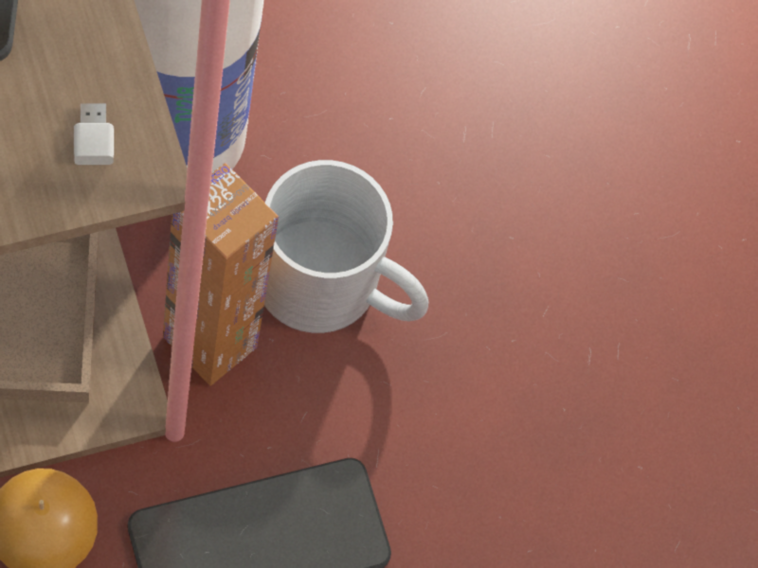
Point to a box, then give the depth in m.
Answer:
(225, 275), 1.352 m

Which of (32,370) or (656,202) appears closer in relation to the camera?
(32,370)

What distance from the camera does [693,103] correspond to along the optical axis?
1.619 meters

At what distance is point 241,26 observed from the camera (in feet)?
4.540

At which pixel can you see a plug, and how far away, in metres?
(93, 136), 1.187 metres

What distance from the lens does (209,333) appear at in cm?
143.8

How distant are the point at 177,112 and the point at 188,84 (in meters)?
0.035

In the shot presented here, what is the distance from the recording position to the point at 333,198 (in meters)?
1.519

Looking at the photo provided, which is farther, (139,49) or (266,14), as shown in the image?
(266,14)

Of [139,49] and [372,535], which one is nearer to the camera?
[139,49]

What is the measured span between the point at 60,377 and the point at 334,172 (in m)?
0.205

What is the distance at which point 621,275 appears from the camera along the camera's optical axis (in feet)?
5.132

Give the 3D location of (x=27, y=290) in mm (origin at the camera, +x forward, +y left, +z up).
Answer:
(1503, 213, -4)

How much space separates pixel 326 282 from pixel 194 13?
0.639 feet

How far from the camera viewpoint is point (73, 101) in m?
1.205

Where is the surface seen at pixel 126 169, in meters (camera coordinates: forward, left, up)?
(1.193, 0.121, 0.055)

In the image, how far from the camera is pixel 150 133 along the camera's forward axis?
1.202 meters

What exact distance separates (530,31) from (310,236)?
212 mm

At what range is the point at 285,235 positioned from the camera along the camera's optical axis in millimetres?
1546
